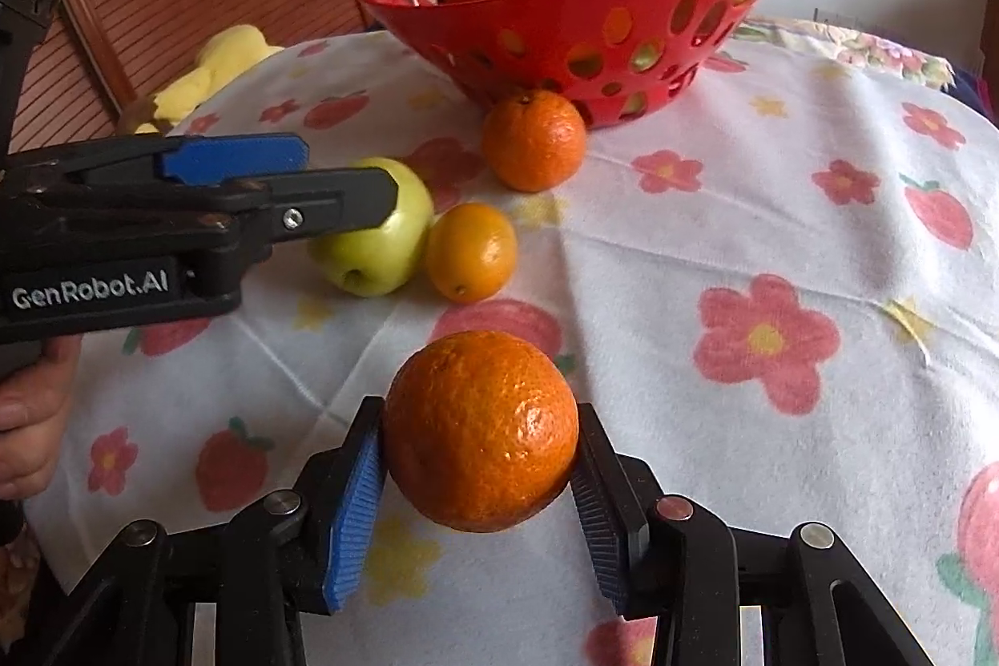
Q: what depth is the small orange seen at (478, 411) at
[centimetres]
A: approximately 9.1 centimetres
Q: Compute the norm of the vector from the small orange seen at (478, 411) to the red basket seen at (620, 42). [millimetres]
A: approximately 151 millimetres
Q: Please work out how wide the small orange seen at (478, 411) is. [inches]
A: approximately 1.6 inches
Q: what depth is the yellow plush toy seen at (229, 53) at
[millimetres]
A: approximately 592 millimetres
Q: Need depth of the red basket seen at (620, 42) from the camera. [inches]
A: approximately 6.7 inches
